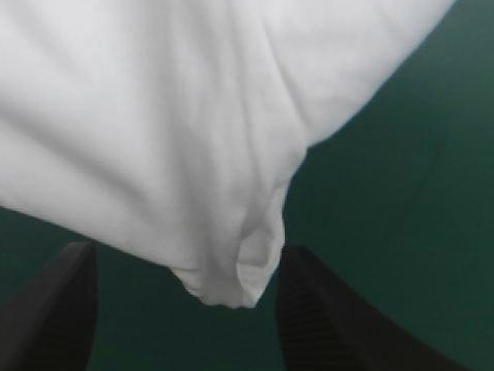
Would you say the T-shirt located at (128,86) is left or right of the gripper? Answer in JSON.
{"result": "left"}
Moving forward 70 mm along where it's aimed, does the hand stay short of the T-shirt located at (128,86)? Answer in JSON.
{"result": false}
